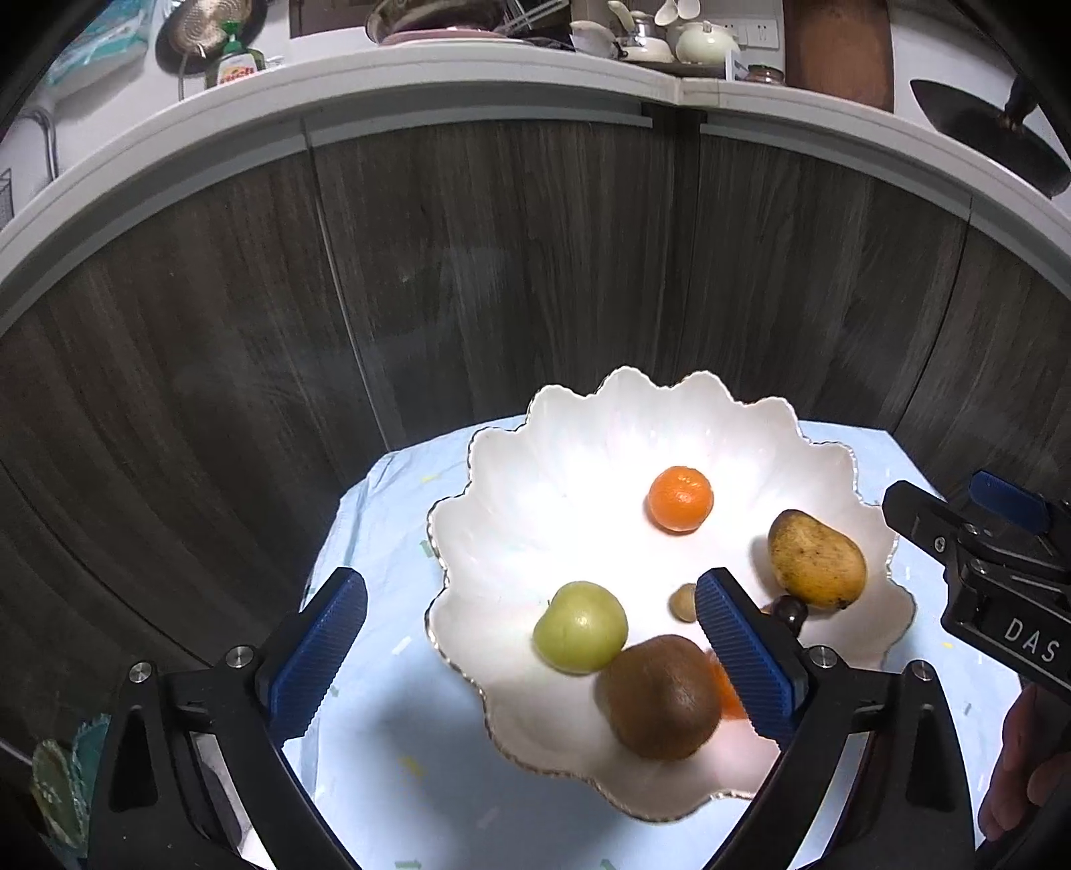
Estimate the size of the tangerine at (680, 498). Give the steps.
Physical size ≈ 4.6 cm
Edges: (658, 528), (700, 472)
Size in pixels = √((700 − 658)² + (528 − 472)²) = 70 px
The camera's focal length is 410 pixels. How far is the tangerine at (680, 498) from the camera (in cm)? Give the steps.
Distance = focal length × physical size ÷ size in pixels = 410 × 4.6 ÷ 70 = 26.9 cm
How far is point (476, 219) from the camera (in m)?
0.336
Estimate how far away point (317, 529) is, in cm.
41.5
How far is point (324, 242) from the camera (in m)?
0.266
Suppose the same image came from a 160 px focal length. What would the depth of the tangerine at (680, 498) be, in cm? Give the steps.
Distance = focal length × physical size ÷ size in pixels = 160 × 4.6 ÷ 70 = 10.5 cm
